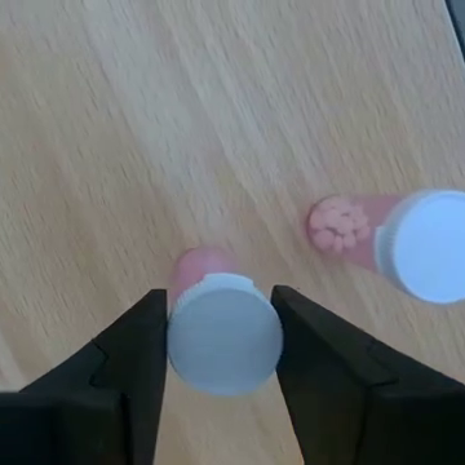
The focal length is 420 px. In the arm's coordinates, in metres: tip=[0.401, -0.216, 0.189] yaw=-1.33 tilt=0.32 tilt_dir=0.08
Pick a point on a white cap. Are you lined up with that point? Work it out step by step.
White cap: pixel (438, 239)
Going straight down, the gripper lands at: (219, 306)
Offset right in the picture ≈ 0.048 m
Offset up in the picture ≈ 0.019 m
Picture right, in the arm's axes = (cos(yaw), sin(yaw)) = (cos(-1.33), sin(-1.33)) = (0.238, -0.971)
Picture up, in the arm's axes = (-sin(yaw), cos(yaw)) = (0.971, 0.238)
Move = offset right × picture right + offset up × picture up = 0.048 × (0.238, -0.971) + 0.019 × (0.971, 0.238) = (0.030, -0.042) m
Goal = tip + move = (0.401, -0.216) + (0.030, -0.042) = (0.431, -0.258) m
Distance to move = √(0.030² + (-0.042)²) = 0.052 m
Lined up (within 0.02 m)? 0.052 ≥ 0.02, so no
